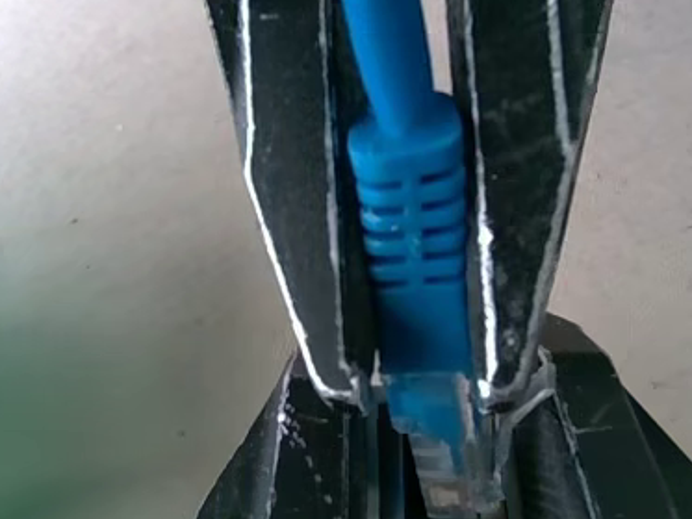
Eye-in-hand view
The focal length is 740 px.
Tell me if the surface at [262, 473] is nearer to the camera than 30 mm. Answer: no
Please determine how far apart the surface at [158, 169] and the surface at [442, 497] are. Tell me briefly. Answer: Close to 141 mm.
Need depth of the surface at [442, 497] from the camera. Tell me briefly. Answer: Roughly 74 mm from the viewpoint.
Between the surface at [262, 473] and the surface at [390, 421], what's the distance? Tell me briefly. Answer: About 15 mm, straight-line.
Who's closer to the camera, the surface at [410, 195] or the surface at [158, 169]? Tell me briefly. Answer: The surface at [410, 195] is in front.
Need the camera-distance difference: the surface at [668, 34] minus the surface at [557, 518]. Tell me briefly. Answer: Just about 139 mm.
What is the Euclidean distance between the surface at [557, 518] and the surface at [410, 195]? Tell me briefly. Answer: It's about 33 mm.
